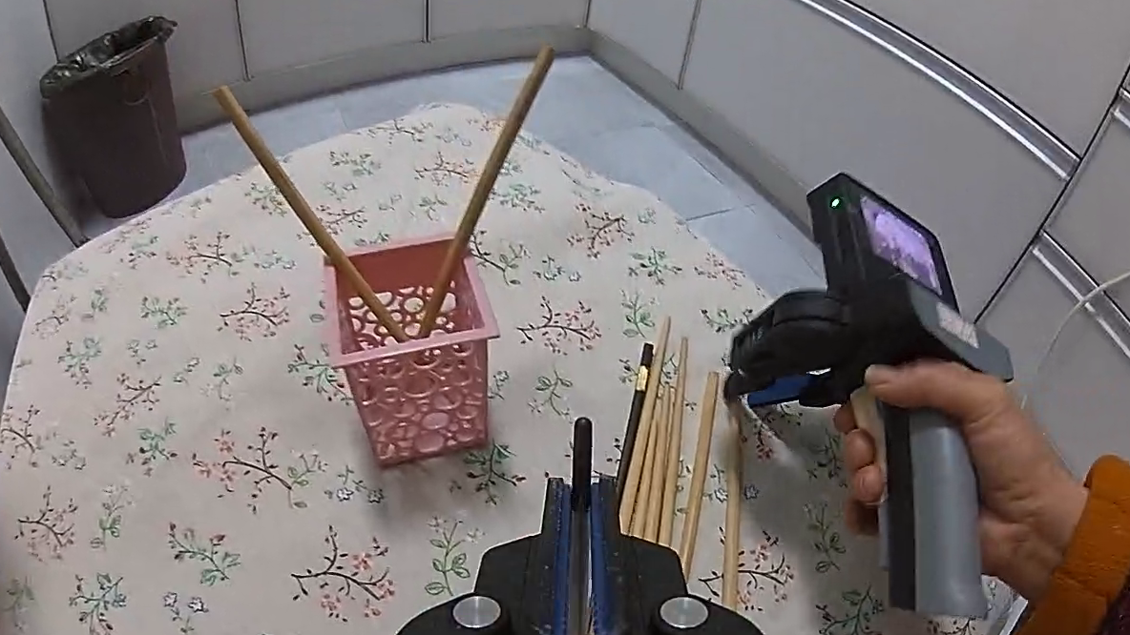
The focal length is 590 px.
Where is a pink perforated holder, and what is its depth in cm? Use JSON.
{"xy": [423, 395], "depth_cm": 28.5}
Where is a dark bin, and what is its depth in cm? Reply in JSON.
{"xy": [110, 114], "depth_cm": 67.2}
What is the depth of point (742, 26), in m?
0.90
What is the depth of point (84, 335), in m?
0.34
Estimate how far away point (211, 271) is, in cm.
39.3
